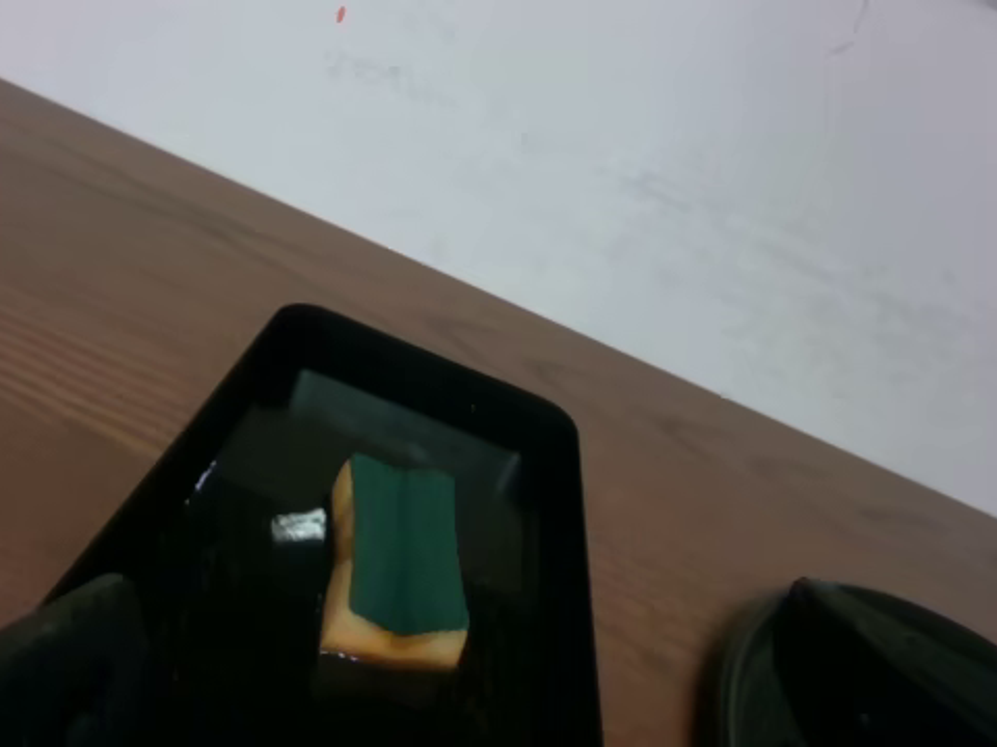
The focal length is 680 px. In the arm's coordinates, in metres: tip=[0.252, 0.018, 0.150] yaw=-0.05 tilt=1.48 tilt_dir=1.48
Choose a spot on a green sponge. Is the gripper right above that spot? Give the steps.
Green sponge: at (406, 590)
Spot straight below the gripper: below the image
Error right in the image ≈ 0.034 m
Error up in the image ≈ 0.123 m
Image right, in the arm's axes = (cos(yaw), sin(yaw)) = (cos(-0.05), sin(-0.05)) = (0.999, -0.050)
Image up, in the arm's axes = (-sin(yaw), cos(yaw)) = (0.050, 0.999)
Move = error right × image right + error up × image up = 0.034 × (0.999, -0.050) + 0.123 × (0.050, 0.999) = (0.040, 0.121) m
New position = tip + move = (0.252, 0.018) + (0.040, 0.121) = (0.292, 0.139) m
Distance to move = √(0.040² + 0.121²) = 0.127 m
Lined up (within 0.02 m)? 0.127 ≥ 0.02, so no
